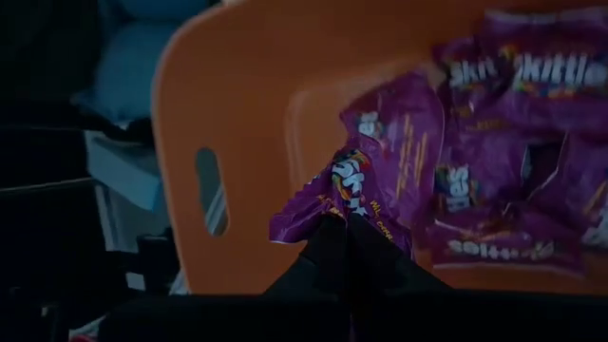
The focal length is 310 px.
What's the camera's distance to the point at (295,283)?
About 6 centimetres.
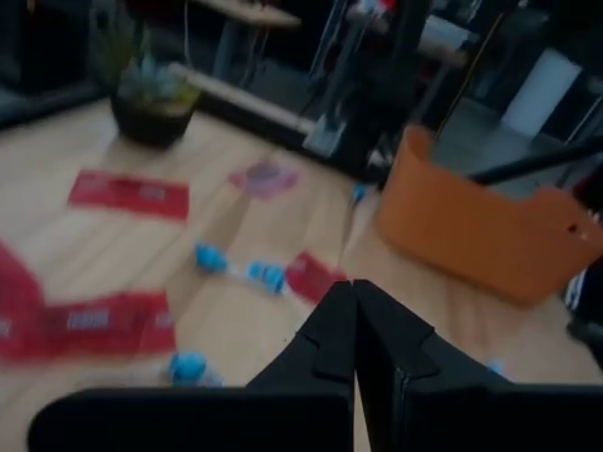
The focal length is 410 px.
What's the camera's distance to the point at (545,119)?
About 435 centimetres.
